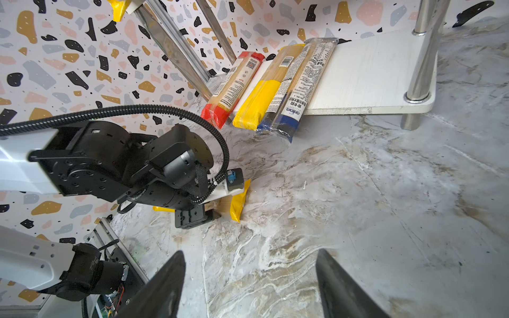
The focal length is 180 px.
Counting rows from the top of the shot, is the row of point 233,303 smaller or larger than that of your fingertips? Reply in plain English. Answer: The row number is larger for point 233,303.
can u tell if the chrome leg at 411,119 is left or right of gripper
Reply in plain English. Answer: The lateral correction needed for the chrome leg at 411,119 is to the right.
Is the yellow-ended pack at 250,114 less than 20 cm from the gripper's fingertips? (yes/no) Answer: no
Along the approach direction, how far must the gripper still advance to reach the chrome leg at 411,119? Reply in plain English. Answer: The remaining forward travel before the fingers are even with the chrome leg at 411,119 is 227 mm.
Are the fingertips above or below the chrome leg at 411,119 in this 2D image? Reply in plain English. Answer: In the 2D image, the fingertips are below the chrome leg at 411,119.
